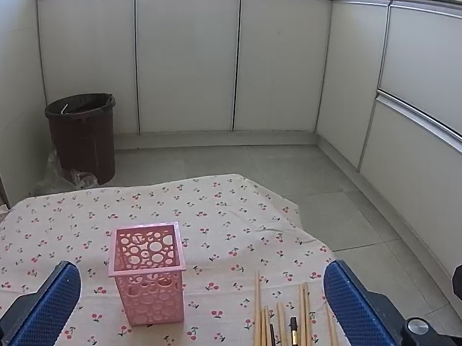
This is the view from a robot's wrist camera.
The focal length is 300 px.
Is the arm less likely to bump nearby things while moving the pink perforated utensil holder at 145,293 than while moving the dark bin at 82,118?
yes
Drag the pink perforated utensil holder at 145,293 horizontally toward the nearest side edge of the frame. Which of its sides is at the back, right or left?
right
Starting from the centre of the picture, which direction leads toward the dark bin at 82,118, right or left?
left
